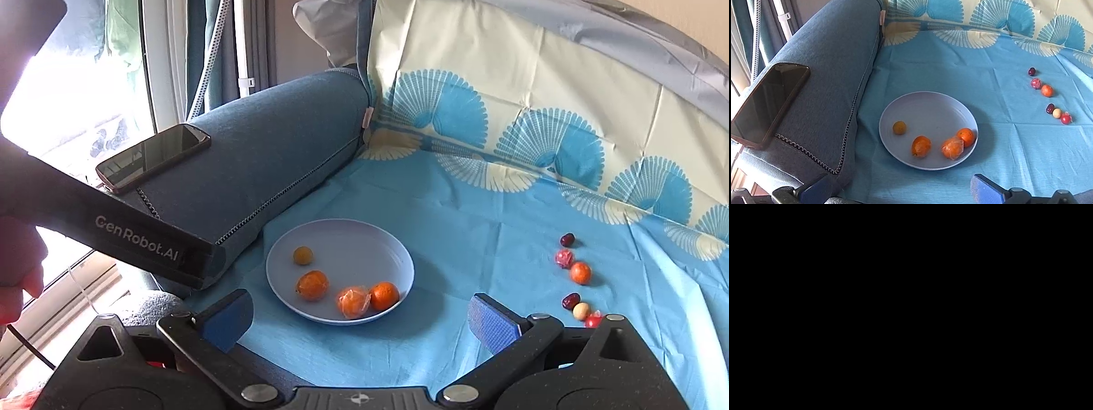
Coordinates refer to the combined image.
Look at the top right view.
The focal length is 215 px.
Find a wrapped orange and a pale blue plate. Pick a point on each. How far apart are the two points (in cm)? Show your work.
Wrapped orange: pixel (952, 147), depth ≈ 37.9 cm
Pale blue plate: pixel (932, 110), depth ≈ 47.4 cm
Gap in the image plane ≈ 7.7 cm
Depth gap = 47.4 - 37.9 = 9.5 cm
Total distance = √(gap in the image plane² + depth gap²) = √(7.7² + 9.5²) = 12.2 cm
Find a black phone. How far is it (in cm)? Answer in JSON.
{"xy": [768, 104], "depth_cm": 26.8}
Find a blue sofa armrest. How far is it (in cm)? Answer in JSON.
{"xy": [828, 69], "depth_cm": 37.1}
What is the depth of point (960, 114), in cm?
45.8
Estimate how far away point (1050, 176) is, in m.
0.36
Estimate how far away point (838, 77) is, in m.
0.39
